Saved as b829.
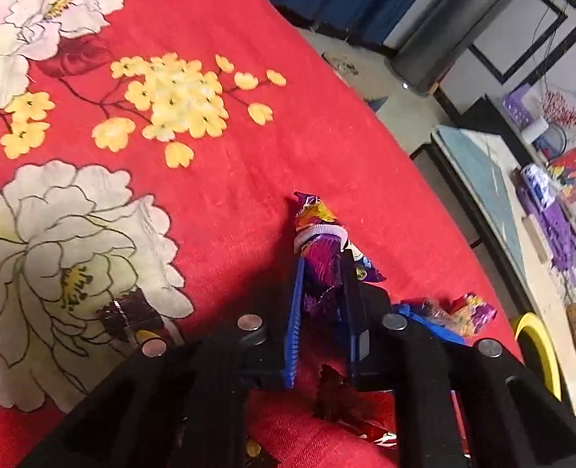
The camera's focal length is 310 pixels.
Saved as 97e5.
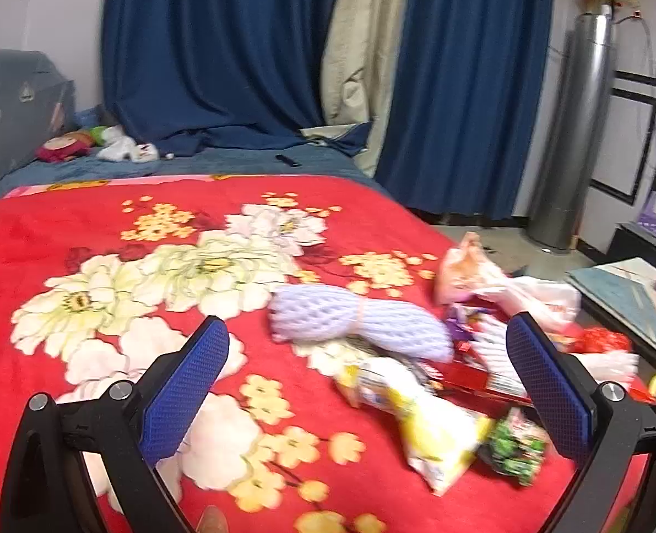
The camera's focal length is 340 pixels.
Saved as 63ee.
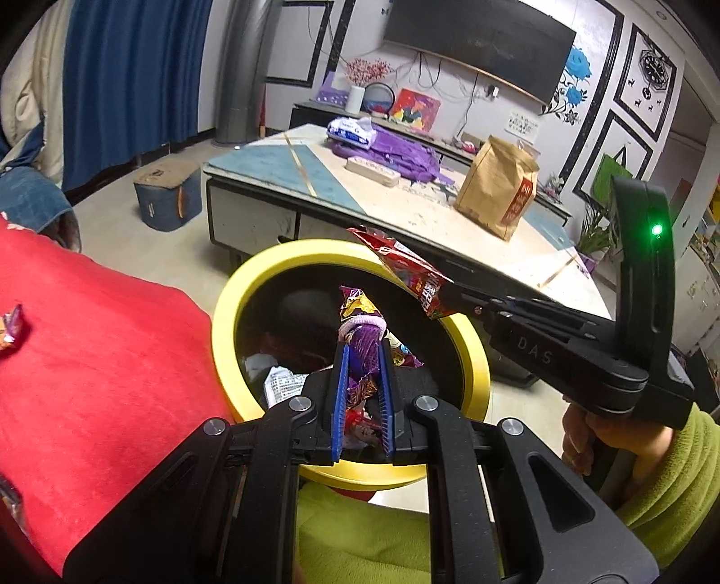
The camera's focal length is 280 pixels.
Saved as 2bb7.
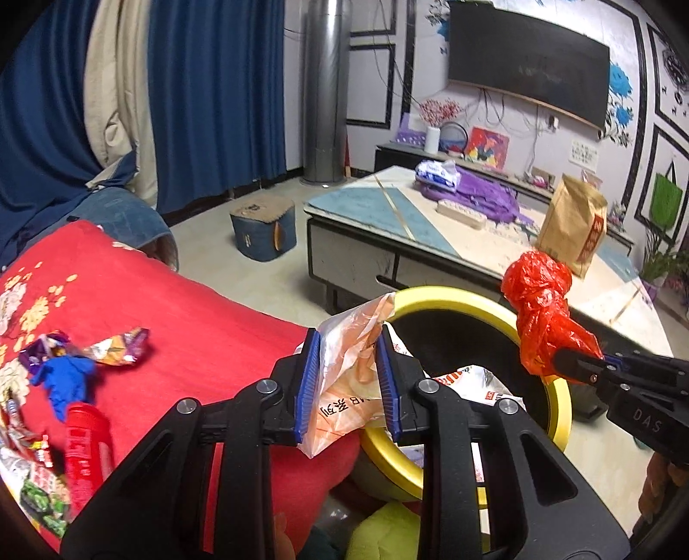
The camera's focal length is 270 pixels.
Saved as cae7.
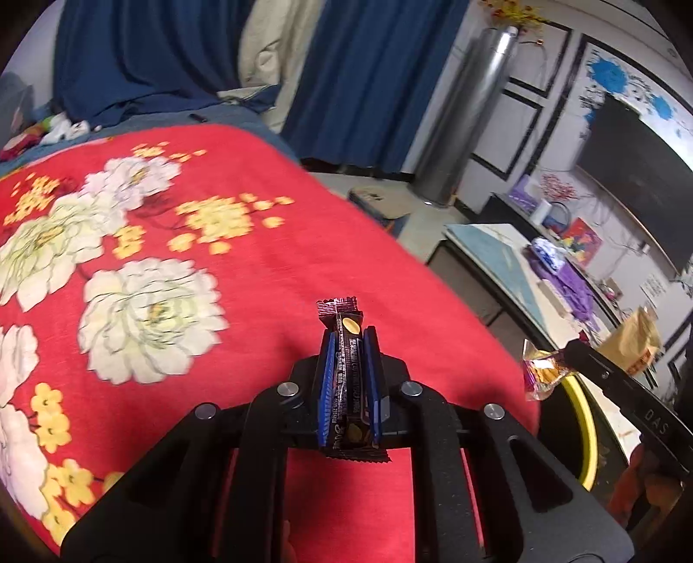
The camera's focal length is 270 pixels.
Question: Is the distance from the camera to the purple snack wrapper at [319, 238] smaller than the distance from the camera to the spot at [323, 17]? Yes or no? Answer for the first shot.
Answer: Yes.

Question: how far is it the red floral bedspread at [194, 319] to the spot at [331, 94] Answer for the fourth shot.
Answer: 2189 millimetres.

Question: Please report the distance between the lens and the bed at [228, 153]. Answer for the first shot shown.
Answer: 164 millimetres.

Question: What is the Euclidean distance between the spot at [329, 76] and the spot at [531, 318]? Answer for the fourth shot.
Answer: 2245 millimetres.

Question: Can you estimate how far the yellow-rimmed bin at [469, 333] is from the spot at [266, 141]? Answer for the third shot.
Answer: 888 millimetres.

